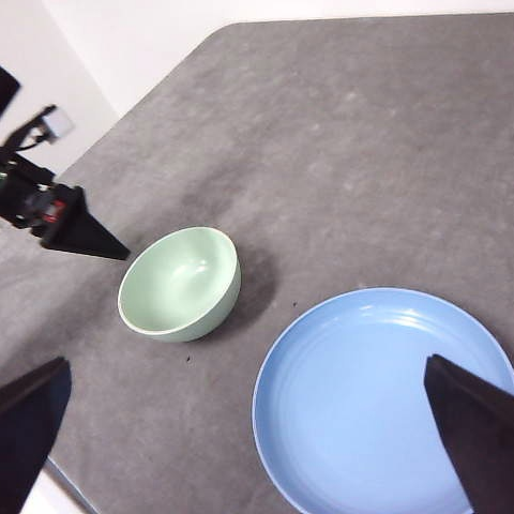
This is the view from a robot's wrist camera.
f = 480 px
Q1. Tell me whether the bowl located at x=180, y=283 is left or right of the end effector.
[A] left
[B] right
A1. [A]

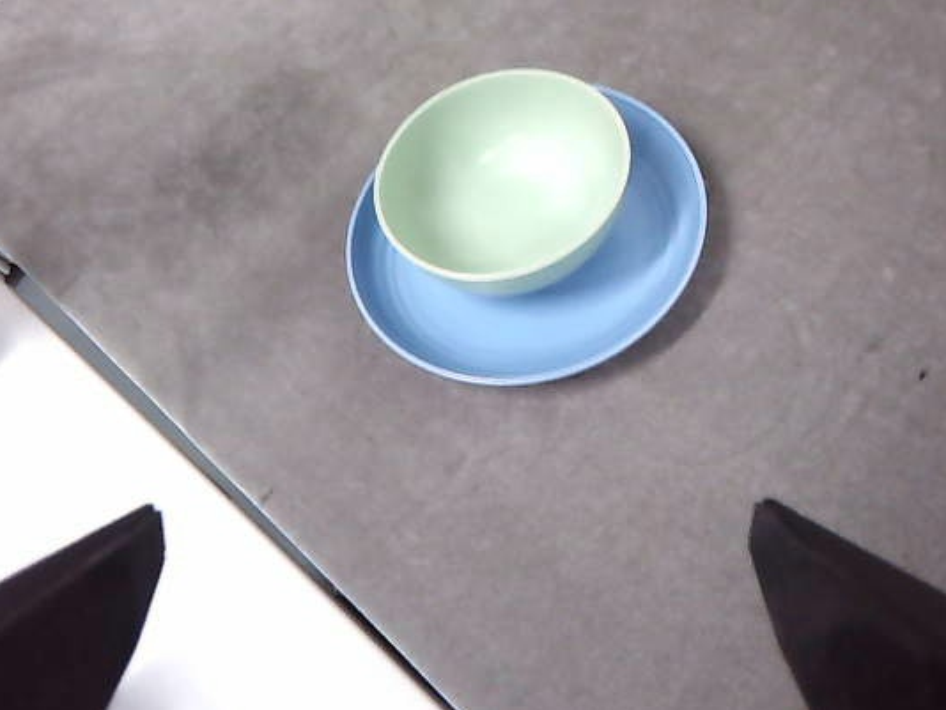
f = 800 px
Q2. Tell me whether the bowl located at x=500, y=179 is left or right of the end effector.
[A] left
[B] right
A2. [B]

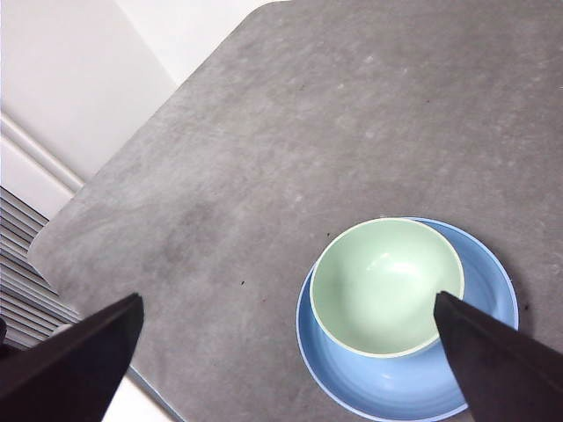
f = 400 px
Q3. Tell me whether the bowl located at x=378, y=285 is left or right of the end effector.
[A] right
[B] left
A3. [A]

